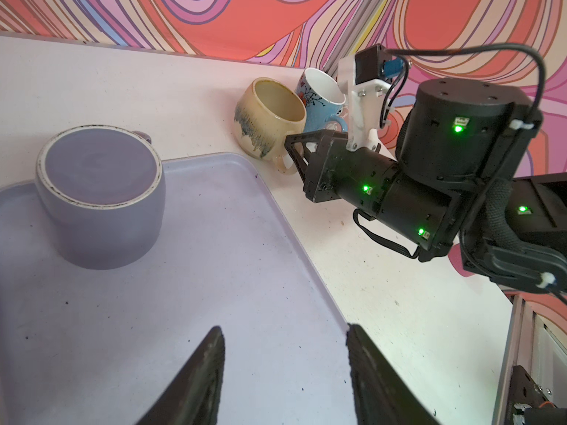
<question>How far into the scene is the purple mug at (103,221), counting from the camera, in centimetres?</question>
<answer>Around 17.0 centimeters.</answer>
<question>Horizontal alignment with the purple mug requires moving which way, left or right?</question>
<answer>Left.</answer>
